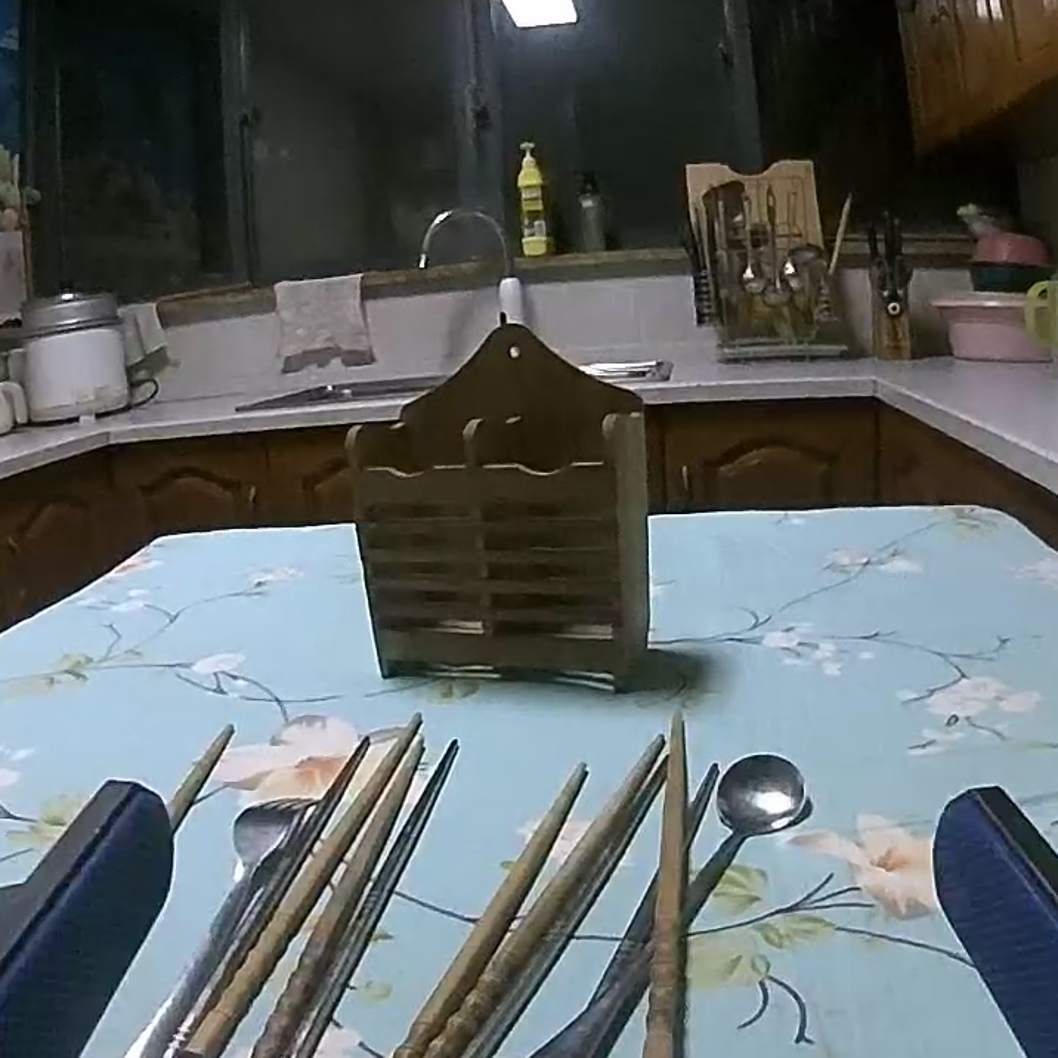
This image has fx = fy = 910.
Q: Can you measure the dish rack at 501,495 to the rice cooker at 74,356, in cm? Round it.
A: Approximately 181 centimeters.
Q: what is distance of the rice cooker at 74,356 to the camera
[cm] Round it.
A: Approximately 187 centimeters.
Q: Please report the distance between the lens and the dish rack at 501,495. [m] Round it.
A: Approximately 0.45 meters.
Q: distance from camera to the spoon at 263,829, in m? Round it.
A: Approximately 0.34 meters.
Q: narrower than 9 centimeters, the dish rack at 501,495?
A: No.
